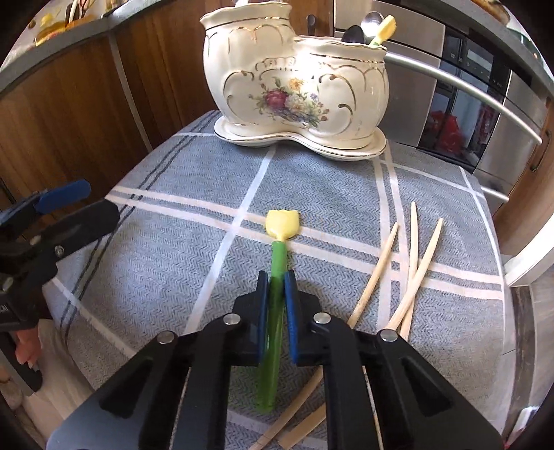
Q: Please report the distance between the lens and the spot at (369, 319). Give it in inches. Roughly is fine.
A: 4 inches
Q: When you look at this photo, can you tell me which of the two, the spot at (247, 137) or the spot at (350, 217), is positioned farther away from the camera that took it?
A: the spot at (247, 137)
Q: Give me the range from the camera to the spot at (121, 181). Give it in inches. Roughly is fine.
A: 8 inches
Q: how far apart the spot at (350, 217) and the spot at (279, 117)
Give it in inches. Roughly is fine.
A: 4 inches
Q: So is the spot at (117, 279) further from the camera than 9 inches, would you say?
A: no
Q: Length of the straight line joining the spot at (301, 325) and the spot at (121, 181) in inches? Roughly is fine.
A: 10 inches
Q: How far from the spot at (247, 137) is the spot at (117, 279) in inches? Roughly is fine.
A: 7 inches
Q: Which is more close to camera, the spot at (301, 325) or the spot at (279, 117)?
A: the spot at (301, 325)
